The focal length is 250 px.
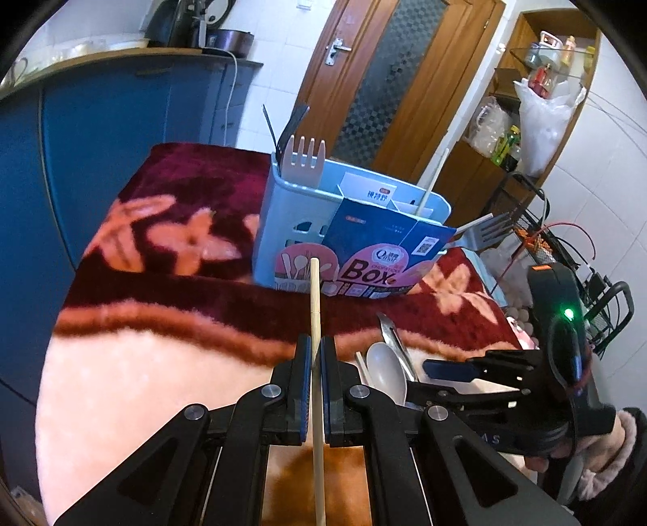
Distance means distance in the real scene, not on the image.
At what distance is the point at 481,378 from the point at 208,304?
245mm

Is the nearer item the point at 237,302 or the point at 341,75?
the point at 237,302

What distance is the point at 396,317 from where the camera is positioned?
248 millimetres

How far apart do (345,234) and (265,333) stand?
0.320ft

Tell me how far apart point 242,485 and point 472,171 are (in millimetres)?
1244

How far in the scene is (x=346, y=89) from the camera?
1.073 m

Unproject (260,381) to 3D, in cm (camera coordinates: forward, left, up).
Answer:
(16.2, 4.1, -7.3)

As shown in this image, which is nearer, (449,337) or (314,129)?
(449,337)

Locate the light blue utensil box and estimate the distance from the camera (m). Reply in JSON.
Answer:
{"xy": [283, 227], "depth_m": 0.178}

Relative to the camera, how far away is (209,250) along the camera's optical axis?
0.236 m

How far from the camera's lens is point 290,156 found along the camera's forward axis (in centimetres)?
13.6

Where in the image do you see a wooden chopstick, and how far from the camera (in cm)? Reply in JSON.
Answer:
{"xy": [315, 308], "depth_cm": 13.2}

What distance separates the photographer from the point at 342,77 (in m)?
1.021

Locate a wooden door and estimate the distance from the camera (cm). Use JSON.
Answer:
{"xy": [388, 73], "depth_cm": 97.6}

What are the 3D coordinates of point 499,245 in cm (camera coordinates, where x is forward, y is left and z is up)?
(67.8, -61.2, 10.6)

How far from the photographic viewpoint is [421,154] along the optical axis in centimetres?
128.5

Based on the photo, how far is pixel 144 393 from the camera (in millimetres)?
123

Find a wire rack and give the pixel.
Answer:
(563, 253)

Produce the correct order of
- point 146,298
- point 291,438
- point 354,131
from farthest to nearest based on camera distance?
point 354,131, point 146,298, point 291,438

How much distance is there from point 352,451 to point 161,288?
195 millimetres

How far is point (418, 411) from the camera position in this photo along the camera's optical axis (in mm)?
70
